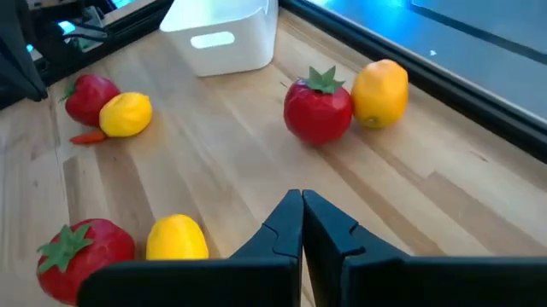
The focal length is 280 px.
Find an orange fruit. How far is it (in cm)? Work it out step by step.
Location: (381, 89)
Edge pixels: (379, 60), (379, 128)
Size in pixels = 128 - 60 = 68 px
Real size ~ 6.7 cm
Distance = focal length * real size / size in pixels = 280 * 6.7 / 68 = 27.6 cm
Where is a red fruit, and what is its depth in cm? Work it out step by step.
Location: (318, 107)
Edge pixels: (318, 72), (318, 144)
Size in pixels = 144 - 72 = 72 px
Real size ~ 7.0 cm
Distance = focal length * real size / size in pixels = 280 * 7.0 / 72 = 27.2 cm
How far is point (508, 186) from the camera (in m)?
0.23
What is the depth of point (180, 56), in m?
0.46
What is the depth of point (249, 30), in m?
0.34
